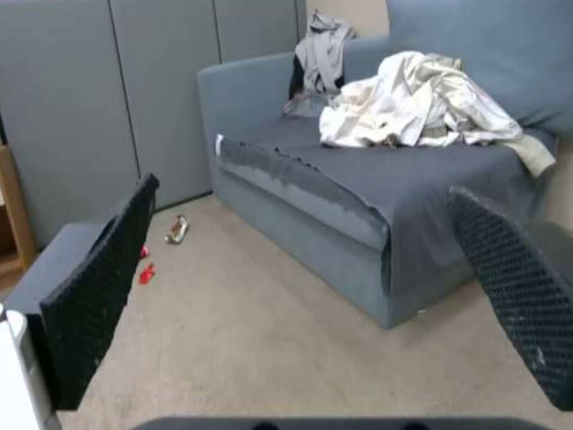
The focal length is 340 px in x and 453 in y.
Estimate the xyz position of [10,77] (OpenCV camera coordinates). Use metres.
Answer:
(-1.194, -0.445, 1.407)

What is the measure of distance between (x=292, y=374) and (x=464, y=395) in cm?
35.6

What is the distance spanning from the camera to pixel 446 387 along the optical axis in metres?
0.710

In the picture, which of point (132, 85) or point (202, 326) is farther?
point (132, 85)

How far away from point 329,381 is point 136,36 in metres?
1.500

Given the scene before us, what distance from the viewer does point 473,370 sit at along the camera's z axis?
0.734 meters

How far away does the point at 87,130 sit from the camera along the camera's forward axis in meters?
1.586

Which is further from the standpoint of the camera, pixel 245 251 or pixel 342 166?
pixel 245 251

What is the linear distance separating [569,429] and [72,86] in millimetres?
1886

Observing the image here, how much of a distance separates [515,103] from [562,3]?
0.217 metres

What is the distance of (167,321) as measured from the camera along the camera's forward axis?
102.3 cm

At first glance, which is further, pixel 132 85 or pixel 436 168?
pixel 132 85

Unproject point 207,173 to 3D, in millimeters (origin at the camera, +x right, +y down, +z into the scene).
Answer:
(-446, -174, 1910)

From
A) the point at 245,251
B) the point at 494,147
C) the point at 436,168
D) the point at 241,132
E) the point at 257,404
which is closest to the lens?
the point at 257,404

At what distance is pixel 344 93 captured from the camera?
4.320ft

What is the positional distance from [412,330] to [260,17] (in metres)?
1.538

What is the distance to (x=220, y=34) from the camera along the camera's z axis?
70.79 inches

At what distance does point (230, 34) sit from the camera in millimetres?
1821

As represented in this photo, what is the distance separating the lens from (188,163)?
1.846m

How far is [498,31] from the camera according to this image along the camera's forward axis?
1035mm

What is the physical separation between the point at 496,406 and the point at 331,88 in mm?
1239

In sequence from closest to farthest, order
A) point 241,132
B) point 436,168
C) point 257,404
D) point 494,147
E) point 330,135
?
point 257,404 → point 436,168 → point 494,147 → point 330,135 → point 241,132

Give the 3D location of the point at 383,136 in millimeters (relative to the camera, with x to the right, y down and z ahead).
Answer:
(298, -181, 1051)
